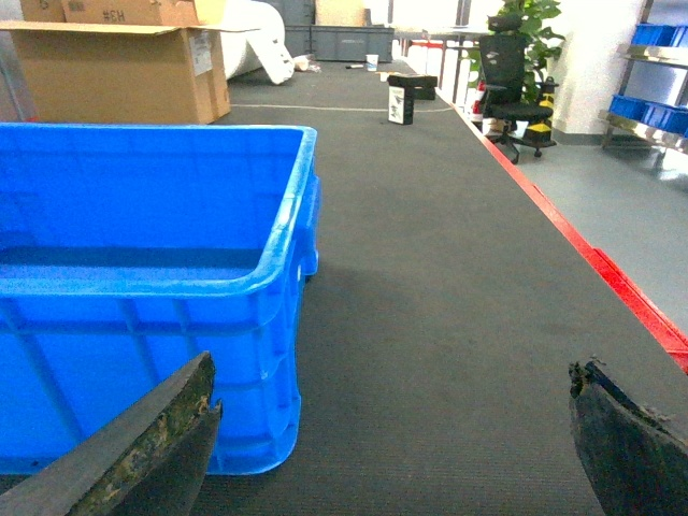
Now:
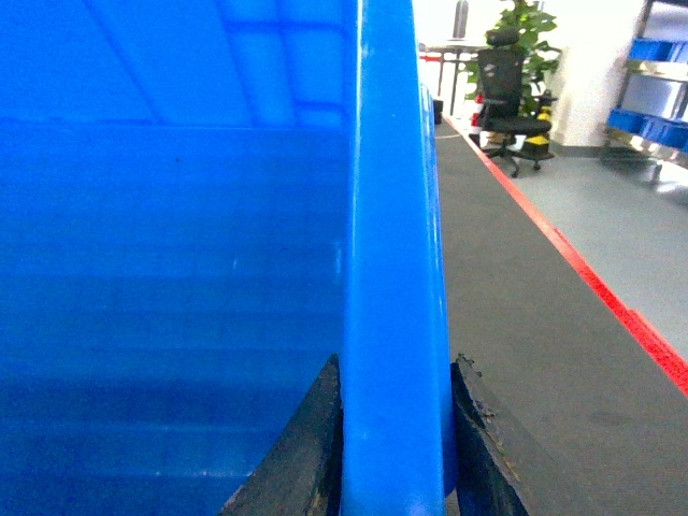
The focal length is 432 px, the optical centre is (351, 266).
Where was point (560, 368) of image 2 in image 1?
[518, 291]
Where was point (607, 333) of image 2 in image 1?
[568, 266]
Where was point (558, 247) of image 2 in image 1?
[533, 199]
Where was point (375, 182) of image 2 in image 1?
out of view
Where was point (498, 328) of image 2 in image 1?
[464, 260]
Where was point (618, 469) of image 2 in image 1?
[558, 364]
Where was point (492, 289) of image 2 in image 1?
[464, 231]
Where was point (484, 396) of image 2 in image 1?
on the gripper
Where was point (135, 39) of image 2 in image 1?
out of view
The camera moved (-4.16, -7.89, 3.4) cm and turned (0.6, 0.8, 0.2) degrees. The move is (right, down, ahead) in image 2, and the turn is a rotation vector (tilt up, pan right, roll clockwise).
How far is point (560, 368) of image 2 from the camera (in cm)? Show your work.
Same point in image 1: (518, 291)
Lens distortion: small
Corrected for the turn = (518, 291) rotated by (-0.6, -0.8, -0.2) degrees = (511, 295)
Shift in y = 295 - 368 = -73 px
Pixels from centre = 295 - 266 = 29 px
Depth = (focal length × move down - pixels from centre × move ahead) / shift = (432 × (-7.89) - 29 × 3.4) / (-73) = (-3408.48 - 98.6) / (-73) = -3507.08 / (-73) = 48.0 cm
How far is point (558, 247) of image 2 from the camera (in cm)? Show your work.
Same point in image 1: (533, 199)
Lens distortion: small
Corrected for the turn = (533, 199) rotated by (-0.6, -0.8, -0.2) degrees = (525, 203)
Shift in y = 203 - 247 = -44 px
Pixels from centre = 203 - 266 = -63 px
Depth = (focal length × move down - pixels from centre × move ahead) / shift = (432 × (-7.89) - (-63) × 3.4) / (-44) = (-3408.48 - (-214.2)) / (-44) = -3194.28 / (-44) = 72.6 cm
